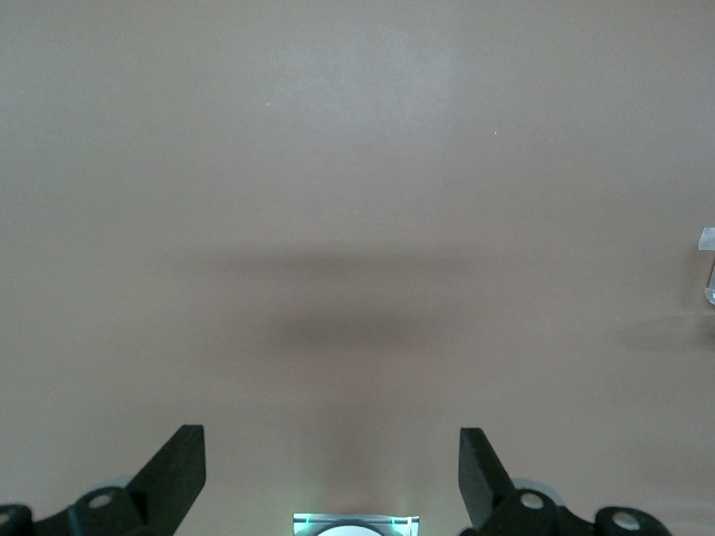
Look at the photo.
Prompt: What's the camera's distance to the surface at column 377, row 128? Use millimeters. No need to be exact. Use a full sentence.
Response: The camera is separated from the surface at column 377, row 128 by 522 mm.

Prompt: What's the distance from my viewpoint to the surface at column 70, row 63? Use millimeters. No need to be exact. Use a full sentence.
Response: The distance between the lens and the surface at column 70, row 63 is 498 mm.

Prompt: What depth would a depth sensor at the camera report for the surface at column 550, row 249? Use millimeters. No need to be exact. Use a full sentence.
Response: In this image, the depth of the surface at column 550, row 249 is roughly 562 mm.

